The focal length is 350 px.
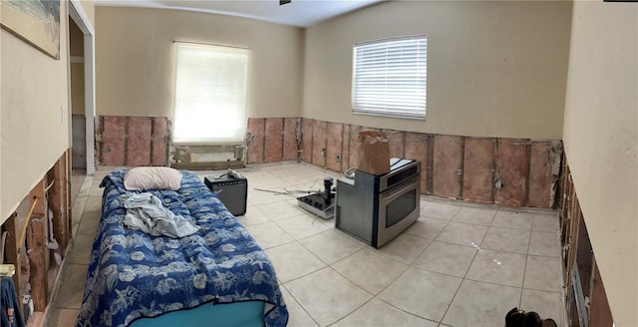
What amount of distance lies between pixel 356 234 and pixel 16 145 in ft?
8.57

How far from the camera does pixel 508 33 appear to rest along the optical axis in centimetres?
395

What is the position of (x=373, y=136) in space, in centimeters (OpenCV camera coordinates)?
(50, -25, 326)

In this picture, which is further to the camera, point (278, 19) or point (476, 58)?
point (278, 19)

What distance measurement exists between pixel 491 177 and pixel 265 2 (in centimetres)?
397

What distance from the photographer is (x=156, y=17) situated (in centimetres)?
551

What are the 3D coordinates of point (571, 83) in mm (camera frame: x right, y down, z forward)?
(2269, -720, 3156)

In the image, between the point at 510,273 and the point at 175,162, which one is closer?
the point at 510,273

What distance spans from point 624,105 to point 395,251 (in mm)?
2279

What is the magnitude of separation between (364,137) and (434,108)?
1.77 metres

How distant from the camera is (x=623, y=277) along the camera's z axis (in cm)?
86

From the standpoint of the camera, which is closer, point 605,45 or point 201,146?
point 605,45

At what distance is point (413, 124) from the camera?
4781mm

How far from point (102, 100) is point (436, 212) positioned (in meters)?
5.15

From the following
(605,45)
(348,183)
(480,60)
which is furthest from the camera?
(480,60)

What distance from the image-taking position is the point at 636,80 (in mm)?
936

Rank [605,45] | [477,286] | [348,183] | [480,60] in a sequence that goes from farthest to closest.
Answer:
[480,60] > [348,183] > [477,286] > [605,45]

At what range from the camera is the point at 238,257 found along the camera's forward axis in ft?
6.82

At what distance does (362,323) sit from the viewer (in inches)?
84.4

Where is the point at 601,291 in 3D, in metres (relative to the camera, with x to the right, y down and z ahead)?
(1.00, 0.45, 1.24)

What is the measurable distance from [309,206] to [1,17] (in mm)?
3248

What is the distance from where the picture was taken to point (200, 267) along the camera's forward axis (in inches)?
76.6

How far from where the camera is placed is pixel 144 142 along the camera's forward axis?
5711 mm
